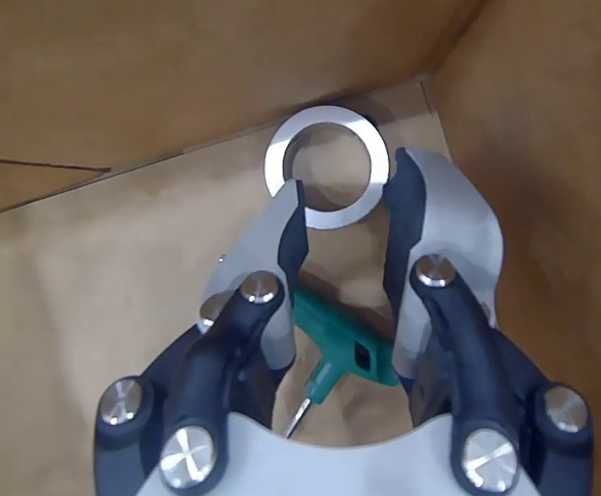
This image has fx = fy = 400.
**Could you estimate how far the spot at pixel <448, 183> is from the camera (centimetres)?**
9.9cm

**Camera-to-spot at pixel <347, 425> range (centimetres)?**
18.8cm

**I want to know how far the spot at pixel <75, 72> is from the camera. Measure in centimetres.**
8.7cm

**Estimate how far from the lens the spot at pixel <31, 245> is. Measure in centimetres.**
19.9cm

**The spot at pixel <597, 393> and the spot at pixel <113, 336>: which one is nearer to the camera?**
The spot at pixel <597, 393>

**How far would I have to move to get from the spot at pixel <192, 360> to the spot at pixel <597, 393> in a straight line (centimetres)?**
10.1cm

